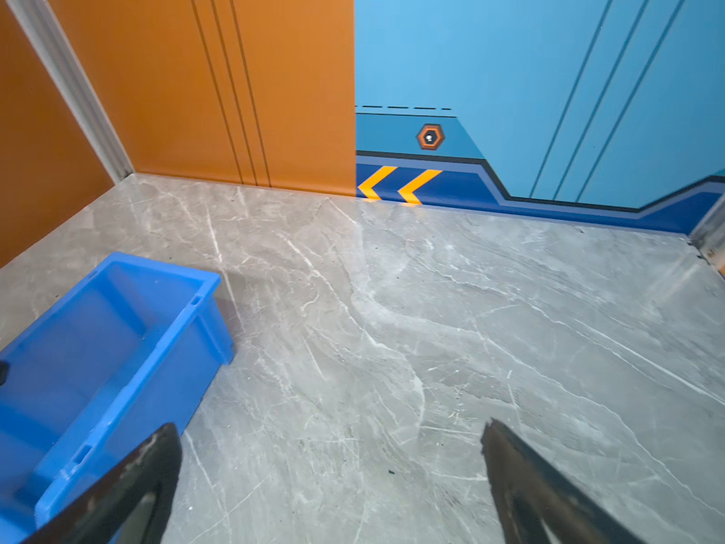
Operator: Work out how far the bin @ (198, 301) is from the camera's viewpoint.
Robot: I'd estimate 0.299 meters.
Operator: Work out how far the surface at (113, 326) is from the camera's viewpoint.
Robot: I'd estimate 0.352 meters.
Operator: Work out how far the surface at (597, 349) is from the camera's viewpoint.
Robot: I'd estimate 0.397 meters.
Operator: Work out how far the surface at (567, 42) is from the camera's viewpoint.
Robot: I'd estimate 0.431 meters.
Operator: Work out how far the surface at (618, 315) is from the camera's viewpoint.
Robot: I'd estimate 0.430 meters.
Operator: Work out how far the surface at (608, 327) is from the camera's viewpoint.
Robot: I'd estimate 0.418 meters.
